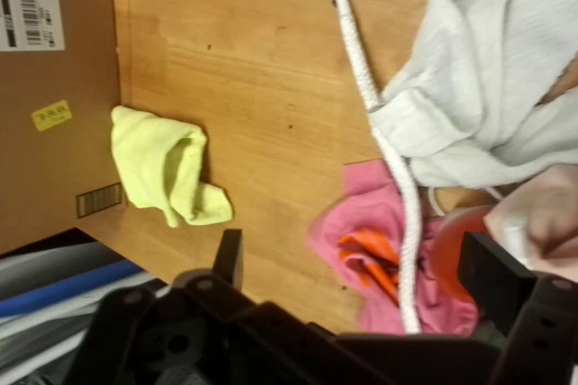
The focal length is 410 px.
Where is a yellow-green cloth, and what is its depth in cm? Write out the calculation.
Location: (157, 143)
Opposite edges: (146, 112), (186, 222)
Apparent size = sqrt((186 - 146)^2 + (222 - 112)^2) = 117 px
Real size ≈ 16.4 cm
Depth = focal length * real size / apparent size = 410 * 16.4 / 117 = 57.5 cm
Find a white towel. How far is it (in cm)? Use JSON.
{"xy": [462, 120], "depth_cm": 31.6}
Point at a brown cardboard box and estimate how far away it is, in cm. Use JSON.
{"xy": [5, 168], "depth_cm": 49.3}
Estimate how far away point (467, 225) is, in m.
0.318
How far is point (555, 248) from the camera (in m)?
0.268
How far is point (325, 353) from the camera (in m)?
0.081
